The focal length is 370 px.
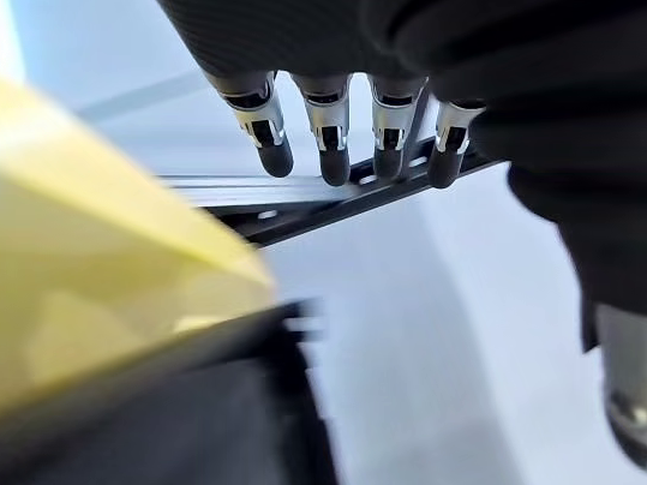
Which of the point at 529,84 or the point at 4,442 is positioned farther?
the point at 4,442

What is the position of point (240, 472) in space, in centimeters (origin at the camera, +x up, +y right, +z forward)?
(-11.6, -4.2, 18.7)

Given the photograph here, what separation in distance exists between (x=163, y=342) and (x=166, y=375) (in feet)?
0.085

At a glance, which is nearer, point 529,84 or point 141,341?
point 529,84

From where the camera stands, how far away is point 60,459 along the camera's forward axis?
0.394ft

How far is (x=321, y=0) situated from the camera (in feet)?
0.224

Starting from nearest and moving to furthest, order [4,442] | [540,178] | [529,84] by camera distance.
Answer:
[529,84]
[540,178]
[4,442]

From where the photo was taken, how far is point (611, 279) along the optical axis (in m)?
0.096

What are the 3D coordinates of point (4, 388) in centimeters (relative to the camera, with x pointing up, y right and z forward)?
(-4.4, -9.5, 11.6)

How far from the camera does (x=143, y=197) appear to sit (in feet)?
0.585

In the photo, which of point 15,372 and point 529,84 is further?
point 15,372

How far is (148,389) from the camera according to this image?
0.506ft

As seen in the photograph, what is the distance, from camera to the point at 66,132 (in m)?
0.145

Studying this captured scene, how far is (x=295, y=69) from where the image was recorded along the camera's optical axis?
0.296 feet

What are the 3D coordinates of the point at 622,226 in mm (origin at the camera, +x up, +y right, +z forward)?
(4, 69, 82)

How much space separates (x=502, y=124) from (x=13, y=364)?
0.150 meters

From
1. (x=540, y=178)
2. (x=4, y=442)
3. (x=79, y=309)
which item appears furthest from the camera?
(x=79, y=309)

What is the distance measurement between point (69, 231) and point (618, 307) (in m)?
0.173

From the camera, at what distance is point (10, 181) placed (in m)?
0.113

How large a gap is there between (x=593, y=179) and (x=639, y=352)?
0.072 metres

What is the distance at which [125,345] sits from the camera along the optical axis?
16.4 centimetres

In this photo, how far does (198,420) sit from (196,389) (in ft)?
0.045

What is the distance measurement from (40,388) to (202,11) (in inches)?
4.92
